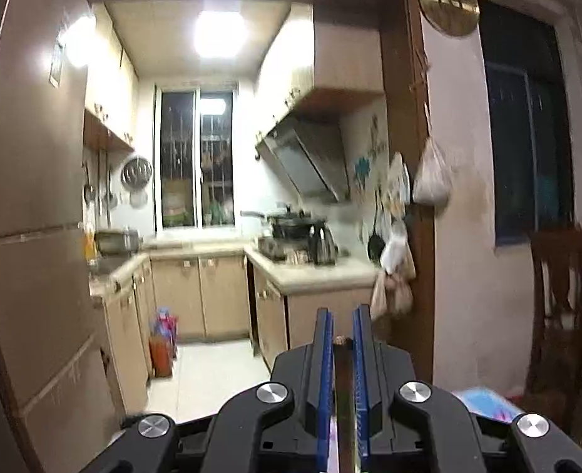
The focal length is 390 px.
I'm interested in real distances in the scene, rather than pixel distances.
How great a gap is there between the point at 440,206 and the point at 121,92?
2.340 m

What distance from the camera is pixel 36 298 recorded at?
0.765m

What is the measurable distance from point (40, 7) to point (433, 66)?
1.487 meters

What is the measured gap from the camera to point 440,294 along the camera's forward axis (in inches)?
60.58

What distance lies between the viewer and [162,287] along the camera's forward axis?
9.671 feet

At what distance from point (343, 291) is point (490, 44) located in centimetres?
150.2

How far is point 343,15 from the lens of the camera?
1.644 metres

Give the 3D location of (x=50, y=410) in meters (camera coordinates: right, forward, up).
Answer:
(-0.585, 0.718, -0.413)

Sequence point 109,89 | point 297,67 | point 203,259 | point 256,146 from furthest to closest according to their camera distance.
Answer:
point 256,146, point 203,259, point 109,89, point 297,67

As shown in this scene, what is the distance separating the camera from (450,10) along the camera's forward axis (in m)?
1.453

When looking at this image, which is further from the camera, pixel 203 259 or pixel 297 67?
pixel 203 259

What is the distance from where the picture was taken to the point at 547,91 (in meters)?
1.798

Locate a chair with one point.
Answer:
(561, 310)

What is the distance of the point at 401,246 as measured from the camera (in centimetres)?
158.1

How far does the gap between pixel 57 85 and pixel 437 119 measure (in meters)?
1.413

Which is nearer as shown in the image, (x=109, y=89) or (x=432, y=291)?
(x=432, y=291)

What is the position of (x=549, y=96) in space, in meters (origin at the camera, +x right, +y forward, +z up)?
(1.522, 1.803, 0.834)

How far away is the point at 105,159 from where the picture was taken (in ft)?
10.238
